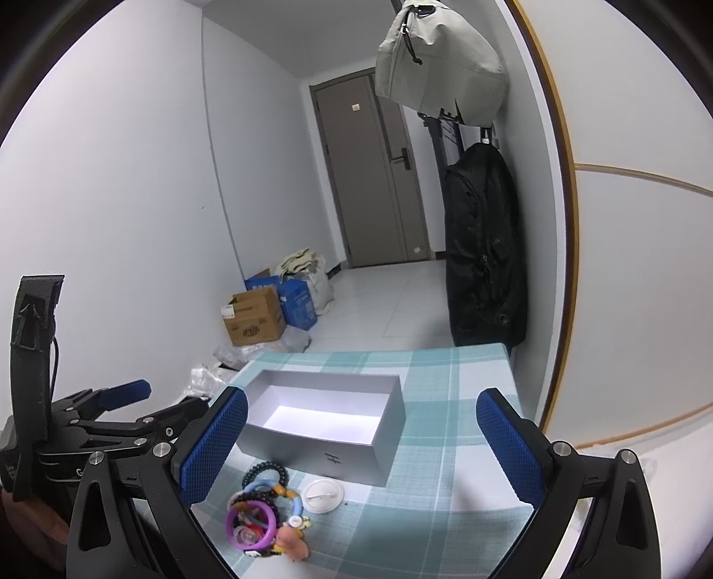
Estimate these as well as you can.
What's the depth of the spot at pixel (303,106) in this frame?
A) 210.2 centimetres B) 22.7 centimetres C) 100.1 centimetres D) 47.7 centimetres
A

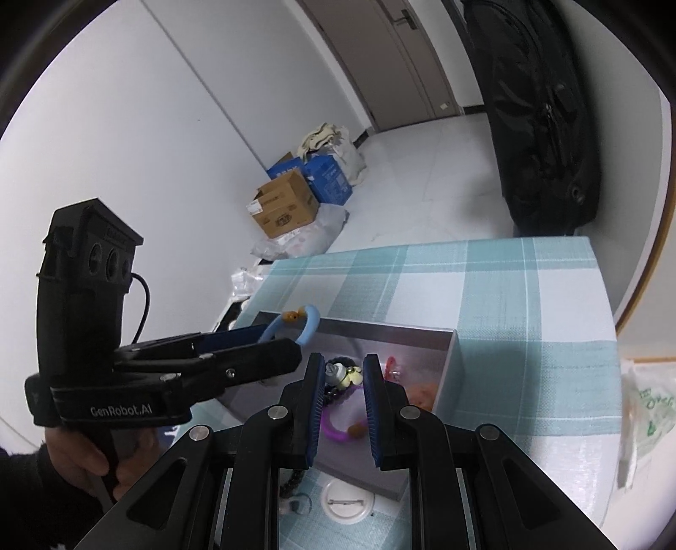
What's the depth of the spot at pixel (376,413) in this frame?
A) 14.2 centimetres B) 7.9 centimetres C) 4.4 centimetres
B

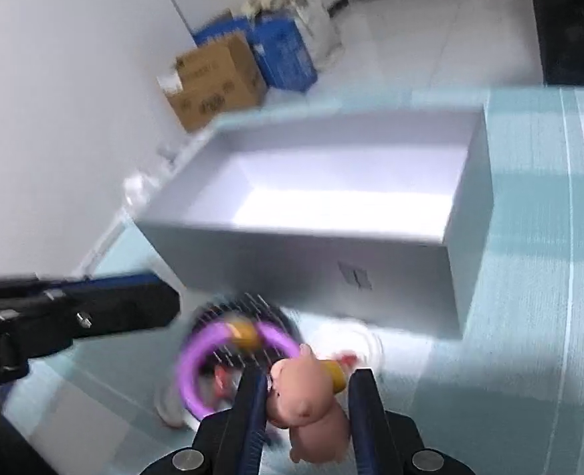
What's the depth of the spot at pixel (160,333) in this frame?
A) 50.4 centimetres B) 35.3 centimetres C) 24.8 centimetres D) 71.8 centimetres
C

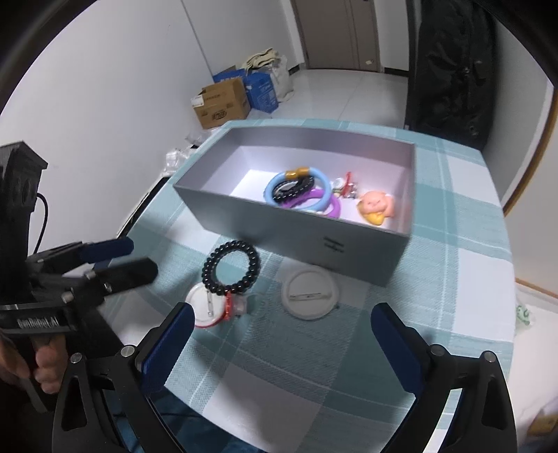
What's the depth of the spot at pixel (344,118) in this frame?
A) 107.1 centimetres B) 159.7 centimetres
A

